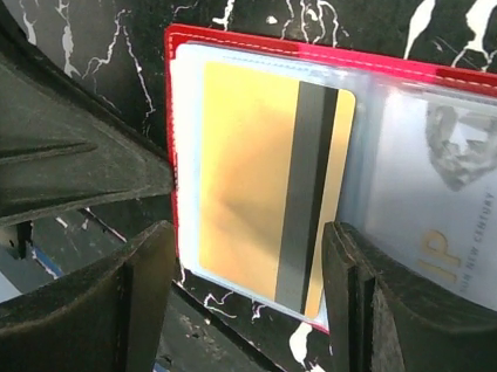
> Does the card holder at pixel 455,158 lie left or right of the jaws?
Right
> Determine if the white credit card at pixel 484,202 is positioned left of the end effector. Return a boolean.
False
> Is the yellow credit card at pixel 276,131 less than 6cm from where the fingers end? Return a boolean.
True
